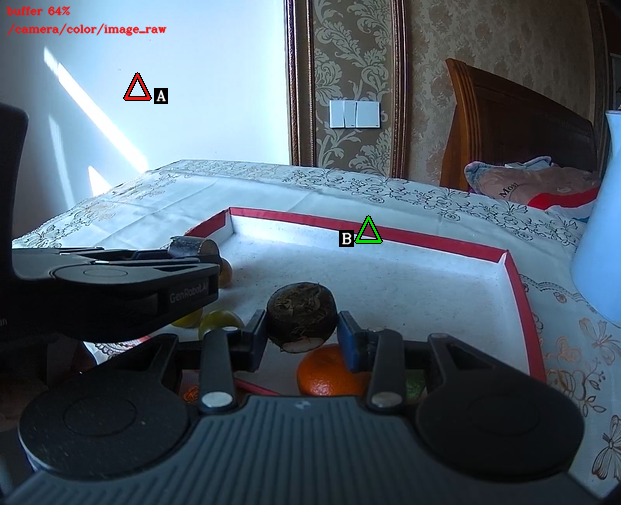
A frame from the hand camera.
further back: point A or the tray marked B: Point A
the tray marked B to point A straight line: 867 mm
